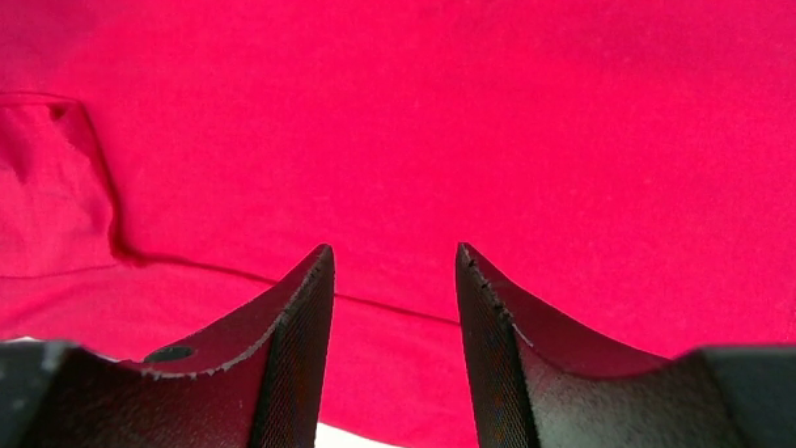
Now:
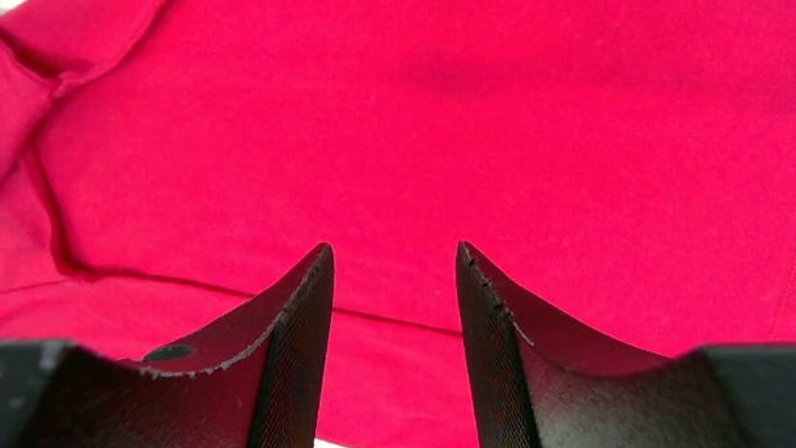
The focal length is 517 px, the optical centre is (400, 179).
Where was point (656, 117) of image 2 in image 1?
[678, 129]
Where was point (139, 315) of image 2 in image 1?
[181, 301]
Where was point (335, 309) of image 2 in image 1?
[368, 302]
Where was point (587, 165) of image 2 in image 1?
[612, 172]
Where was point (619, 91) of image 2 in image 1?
[645, 104]
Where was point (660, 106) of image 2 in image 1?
[682, 120]
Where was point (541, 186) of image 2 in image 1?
[568, 191]
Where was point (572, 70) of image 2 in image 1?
[602, 84]
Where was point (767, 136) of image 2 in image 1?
[782, 151]
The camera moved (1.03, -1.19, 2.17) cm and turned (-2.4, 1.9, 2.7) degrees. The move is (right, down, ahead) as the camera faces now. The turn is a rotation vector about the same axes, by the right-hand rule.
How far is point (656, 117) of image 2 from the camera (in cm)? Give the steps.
Same point in image 1: (678, 129)
Lens distortion: small
Corrected for the turn = (678, 129) rotated by (2.4, -1.9, -2.7) degrees = (655, 96)
Parallax in y = 96 - 117 = -21 px
Pixels from centre = 96 - 179 = -83 px
Depth = (focal length * move down - pixels from centre * move ahead) / parallax = (517 * (-1.19) - (-83) * 2.17) / (-21) = (-615.23 - (-180.11)) / (-21) = -435.12 / (-21) = 20.7 cm
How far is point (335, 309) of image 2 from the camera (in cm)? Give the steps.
Same point in image 1: (368, 302)
Lens distortion: small
Corrected for the turn = (368, 302) rotated by (2.4, -1.9, -2.7) degrees = (356, 281)
Parallax in y = 281 - 309 = -28 px
Pixels from centre = 281 - 179 = 102 px
Depth = (focal length * move down - pixels from centre * move ahead) / parallax = (517 * (-1.19) - 102 * 2.17) / (-28) = (-615.23 - 221.34) / (-28) = -836.57 / (-28) = 29.9 cm
